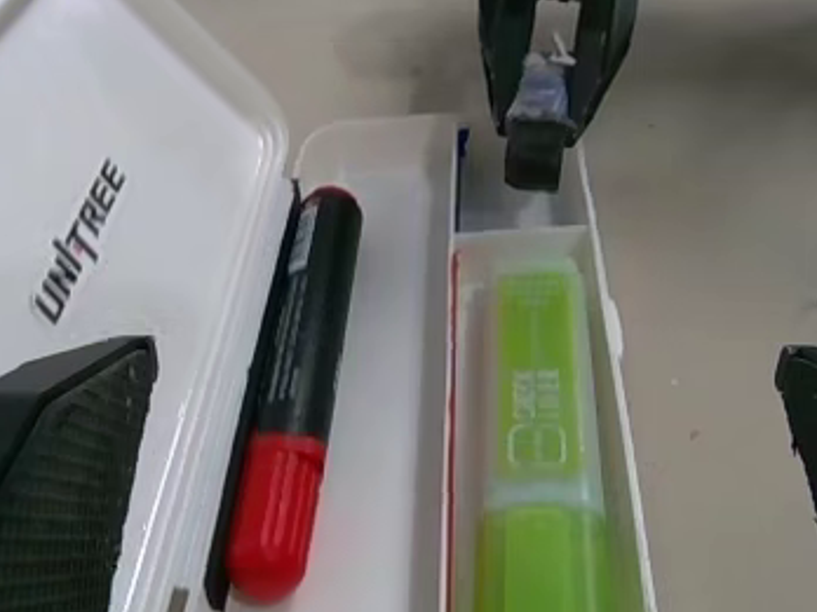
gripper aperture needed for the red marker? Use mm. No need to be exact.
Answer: 16 millimeters
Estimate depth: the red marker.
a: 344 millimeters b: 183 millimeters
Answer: b
